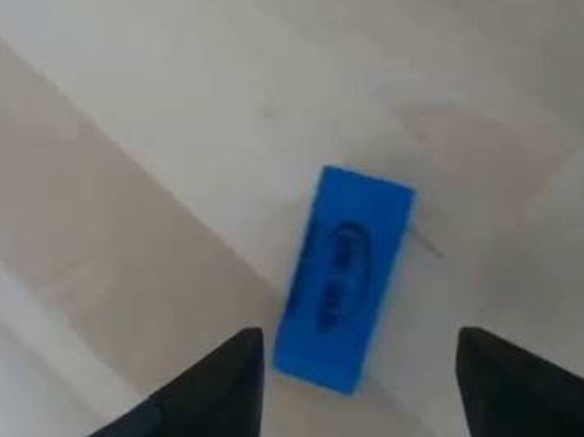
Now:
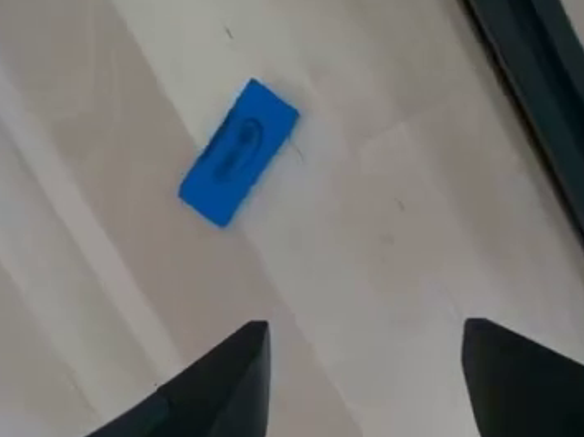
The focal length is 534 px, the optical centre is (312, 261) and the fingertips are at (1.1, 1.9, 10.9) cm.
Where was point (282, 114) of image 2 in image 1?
[389, 200]
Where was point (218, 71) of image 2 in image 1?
[272, 173]
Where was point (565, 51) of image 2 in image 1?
out of view
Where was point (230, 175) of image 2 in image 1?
[340, 318]
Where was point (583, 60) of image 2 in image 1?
out of view
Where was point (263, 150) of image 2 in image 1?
[376, 264]
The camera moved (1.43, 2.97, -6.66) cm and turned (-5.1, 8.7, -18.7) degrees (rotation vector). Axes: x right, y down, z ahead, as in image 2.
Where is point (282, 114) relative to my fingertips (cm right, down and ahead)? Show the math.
Match in image 1: (389, 200)
Lens distortion: small
With the camera's turn undone = (389, 200) rotated by (5.1, -8.7, 18.7) degrees = (332, 168)
Disparity in y = 168 - 114 = 54 px
Pixels from centre = 168 - 261 = -93 px
Depth = (focal length × move down - pixels from centre × move ahead) / disparity = (534 × 2.97 - (-93) × (-6.66)) / 54 = (1585.98 - 619.38) / 54 = 966.6 / 54 = 17.9 cm
Right of the camera = (x - centre x) × depth / focal length = (282 - 312) × 17.9 / 534 = -1.0 cm
Down from the camera = (y - centre y) × depth / focal length = (114 - 261) × 17.9 / 534 = -4.9 cm
From the fingertips = (right, down, depth) - fingertips = (-1.0, -4.9, 17.9) - (1.1, 1.9, 10.9) = (-2.1, -6.8, 7.0) cm
Would closing now pinch that exact spot? no
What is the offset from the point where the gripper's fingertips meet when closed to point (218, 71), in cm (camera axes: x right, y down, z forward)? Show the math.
Match in image 1: (272, 173)
Lens distortion: small
With the camera's turn undone = (272, 173) rotated by (5.1, -8.7, 18.7) degrees = (228, 100)
Disparity in y = 100 - 71 = 29 px
Pixels from centre = 100 - 261 = -161 px
Depth = (focal length × move down - pixels from centre × move ahead) / disparity = (534 × 2.97 - (-161) × (-6.66)) / 29 = (1585.98 - 1072.26) / 29 = 513.72 / 29 = 17.7 cm
Right of the camera = (x - centre x) × depth / focal length = (218 - 312) × 17.7 / 534 = -3.1 cm
Down from the camera = (y - centre y) × depth / focal length = (71 - 261) × 17.7 / 534 = -6.3 cm
From the fingertips = (right, down, depth) - fingertips = (-3.1, -6.3, 17.7) - (1.1, 1.9, 10.9) = (-4.2, -8.2, 6.8) cm
Would closing now pinch that exact spot? no
